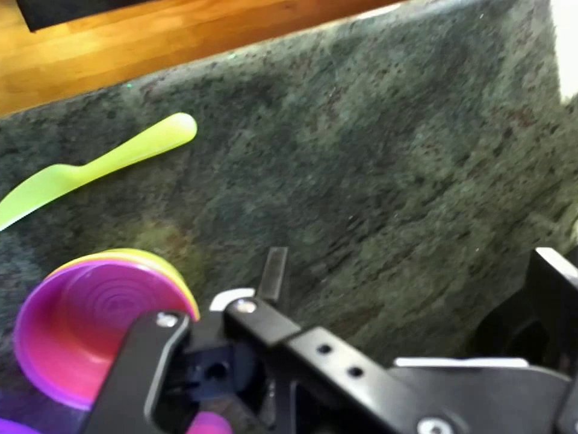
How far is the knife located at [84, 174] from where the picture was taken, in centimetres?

35.0 cm

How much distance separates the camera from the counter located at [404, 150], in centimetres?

38.2 cm

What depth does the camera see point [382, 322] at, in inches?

16.7 in

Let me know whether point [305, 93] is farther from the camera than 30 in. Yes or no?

No

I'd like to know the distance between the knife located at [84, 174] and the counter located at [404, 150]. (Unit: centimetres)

25.9 cm

